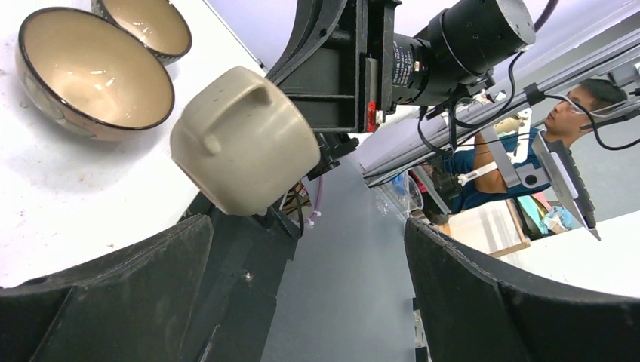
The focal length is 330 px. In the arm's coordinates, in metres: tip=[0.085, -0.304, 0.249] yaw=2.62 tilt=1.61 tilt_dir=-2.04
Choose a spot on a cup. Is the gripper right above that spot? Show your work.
Cup: at (241, 139)
Spot straight below the gripper: (88, 332)
Offset right in the image ≈ -0.043 m, after correcting for the viewing angle (in raw pixels, the point is right of the landing spot)
Offset up in the image ≈ 0.018 m
Image right, in the arm's axes = (cos(yaw), sin(yaw)) = (cos(2.62), sin(2.62)) = (-0.867, 0.498)
Image up, in the arm's axes = (-sin(yaw), cos(yaw)) = (-0.498, -0.867)
Move = offset right × image right + offset up × image up = -0.043 × (-0.867, 0.498) + 0.018 × (-0.498, -0.867) = (0.028, -0.037) m
New position = tip + move = (0.085, -0.304) + (0.028, -0.037) = (0.113, -0.341) m
Length of the move = √(0.028² + (-0.037)²) = 0.046 m
Lined up (within 0.02 m)? 0.046 ≥ 0.02, so no
